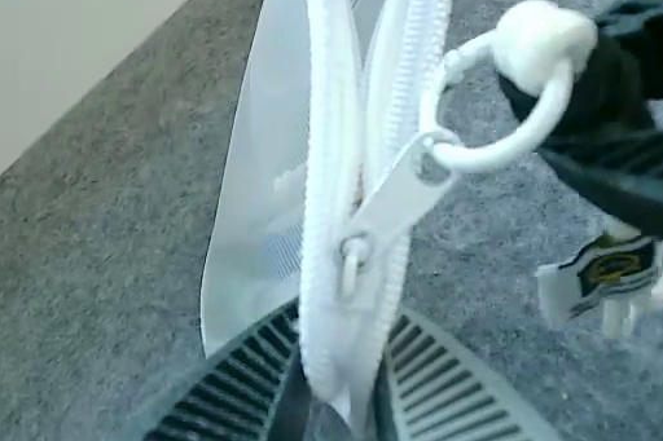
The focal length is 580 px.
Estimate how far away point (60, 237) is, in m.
0.356
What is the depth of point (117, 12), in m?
0.430
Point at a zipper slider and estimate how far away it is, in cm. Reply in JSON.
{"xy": [407, 194], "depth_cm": 10.2}
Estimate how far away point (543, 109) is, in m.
0.099
